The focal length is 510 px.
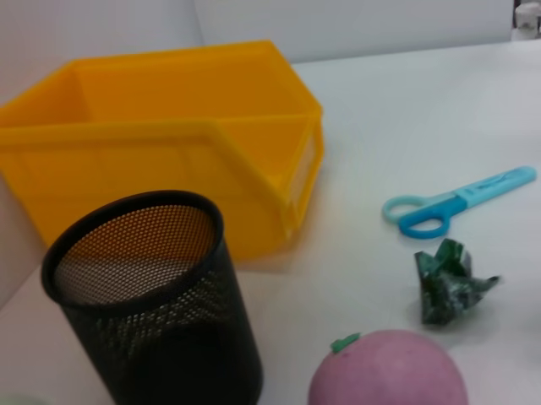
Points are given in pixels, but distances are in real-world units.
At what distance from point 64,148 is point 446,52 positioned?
48.4 cm

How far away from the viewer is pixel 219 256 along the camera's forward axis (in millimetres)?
223

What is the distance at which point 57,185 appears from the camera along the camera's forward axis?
1.189 ft

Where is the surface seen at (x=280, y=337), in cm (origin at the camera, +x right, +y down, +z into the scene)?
(0.9, 7.9, 30.4)

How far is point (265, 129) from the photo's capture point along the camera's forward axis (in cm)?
42.7

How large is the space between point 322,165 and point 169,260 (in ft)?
0.730

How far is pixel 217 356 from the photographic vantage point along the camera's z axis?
0.236 meters

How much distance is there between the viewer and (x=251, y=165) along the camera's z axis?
1.006 ft

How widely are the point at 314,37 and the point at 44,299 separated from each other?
0.492m

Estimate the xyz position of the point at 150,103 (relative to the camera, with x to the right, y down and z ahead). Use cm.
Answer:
(-9.9, -8.8, 44.7)

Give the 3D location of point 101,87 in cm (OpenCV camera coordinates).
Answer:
(-14.2, -10.2, 44.9)

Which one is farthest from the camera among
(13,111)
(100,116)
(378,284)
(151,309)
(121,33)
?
(121,33)

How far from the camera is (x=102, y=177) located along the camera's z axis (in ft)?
1.135

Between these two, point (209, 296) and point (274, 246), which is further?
point (274, 246)

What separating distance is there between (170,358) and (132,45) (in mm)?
427

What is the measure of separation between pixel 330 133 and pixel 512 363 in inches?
11.75

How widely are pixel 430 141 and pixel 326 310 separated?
0.221 meters

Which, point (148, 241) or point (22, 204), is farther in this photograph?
point (22, 204)

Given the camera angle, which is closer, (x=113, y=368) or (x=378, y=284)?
(x=113, y=368)

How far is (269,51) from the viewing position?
396mm

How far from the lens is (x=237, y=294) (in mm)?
249

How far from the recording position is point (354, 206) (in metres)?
0.402

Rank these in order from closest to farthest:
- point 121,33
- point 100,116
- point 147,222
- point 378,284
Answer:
1. point 147,222
2. point 378,284
3. point 100,116
4. point 121,33
